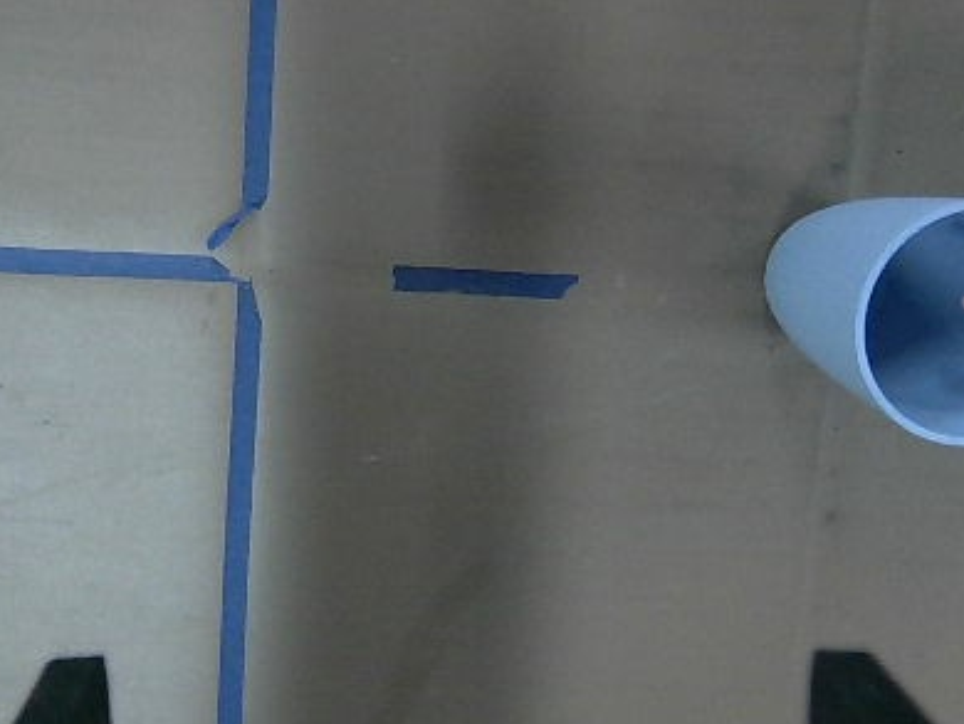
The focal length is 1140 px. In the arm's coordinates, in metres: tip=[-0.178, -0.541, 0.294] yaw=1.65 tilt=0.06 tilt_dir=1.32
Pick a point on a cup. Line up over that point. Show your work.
Cup: pixel (868, 275)
Going straight down, the gripper lands at: (366, 306)
Error right in the image ~ 0.152 m
Error up in the image ~ 0.025 m
Image right, in the arm's axes = (cos(yaw), sin(yaw)) = (cos(1.65), sin(1.65)) = (-0.079, 0.997)
Image up, in the arm's axes = (-sin(yaw), cos(yaw)) = (-0.997, -0.079)
Move = error right * image right + error up * image up = 0.152 * (-0.079, 0.997) + 0.025 * (-0.997, -0.079) = (-0.037, 0.150) m
Goal = tip + move = (-0.178, -0.541) + (-0.037, 0.150) = (-0.215, -0.391) m
Length of the move = sqrt((-0.037)**2 + 0.150**2) = 0.154 m
Lined up to begin with (within 0.02 m)? 0.154 >= 0.02, so no
